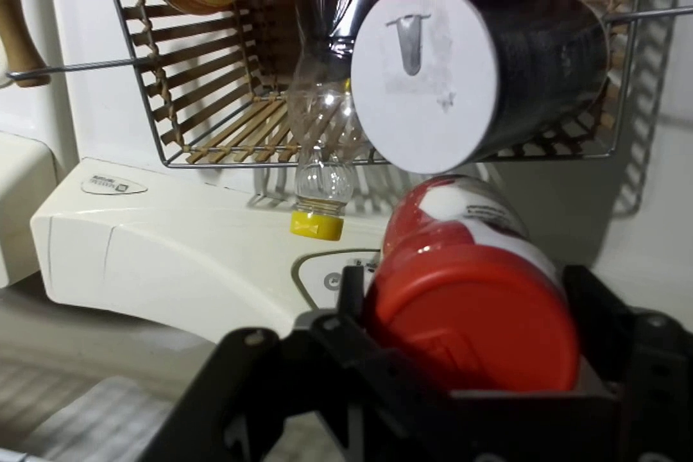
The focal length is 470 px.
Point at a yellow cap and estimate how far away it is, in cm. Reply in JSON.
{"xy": [314, 225], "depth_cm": 32.2}
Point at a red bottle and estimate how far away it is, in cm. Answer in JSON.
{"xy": [465, 302], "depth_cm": 13.0}
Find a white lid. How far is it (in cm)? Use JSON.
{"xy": [425, 111], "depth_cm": 21.6}
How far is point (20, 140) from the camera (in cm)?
48.0
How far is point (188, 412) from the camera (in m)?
0.090
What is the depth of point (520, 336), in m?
0.131
